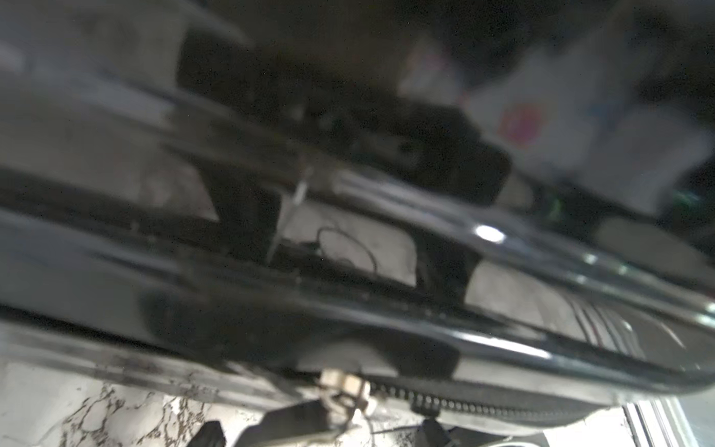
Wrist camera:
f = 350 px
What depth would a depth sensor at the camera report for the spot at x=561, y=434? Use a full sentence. From the lens, the spot at x=561, y=434 is about 0.290 meters away.
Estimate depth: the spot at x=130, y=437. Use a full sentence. The camera is separated from the spot at x=130, y=437 by 0.140 meters.
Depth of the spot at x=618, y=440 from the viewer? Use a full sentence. From the look of it, the spot at x=618, y=440 is 0.323 meters from the camera.
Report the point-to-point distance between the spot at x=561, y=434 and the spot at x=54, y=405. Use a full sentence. Going straight from the spot at x=561, y=434 to the spot at x=54, y=405 covers 0.341 meters.
